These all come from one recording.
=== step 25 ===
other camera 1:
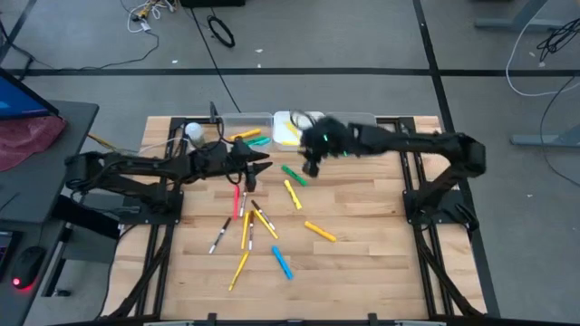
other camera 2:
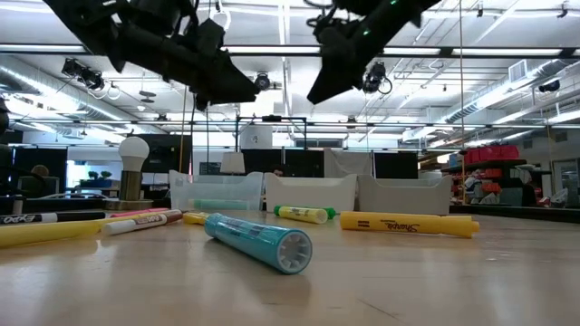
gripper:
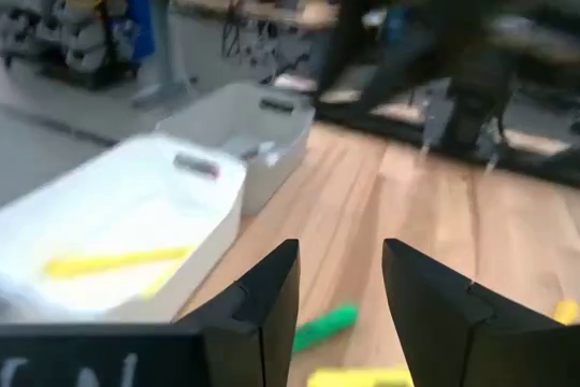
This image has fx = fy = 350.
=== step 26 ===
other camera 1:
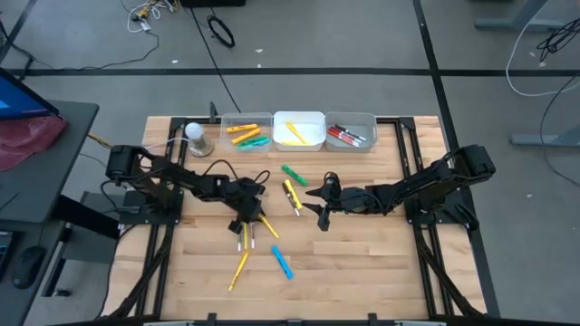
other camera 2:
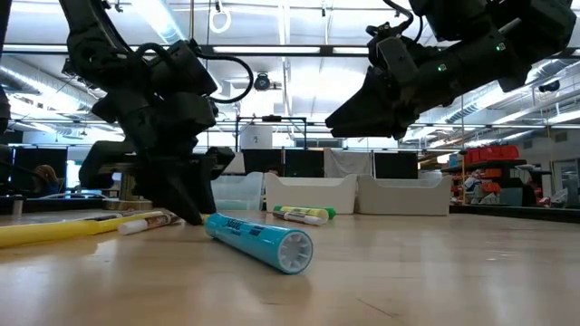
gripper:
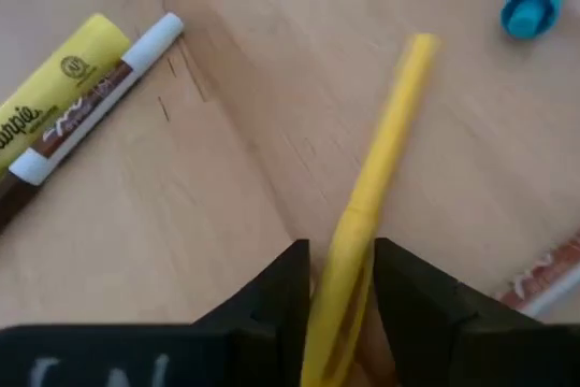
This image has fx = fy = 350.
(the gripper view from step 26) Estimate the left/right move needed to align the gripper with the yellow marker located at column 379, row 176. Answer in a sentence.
It comes to 1.1 cm to the right.
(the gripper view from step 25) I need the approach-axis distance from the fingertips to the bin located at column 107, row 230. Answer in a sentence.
I'd say 22.7 cm.
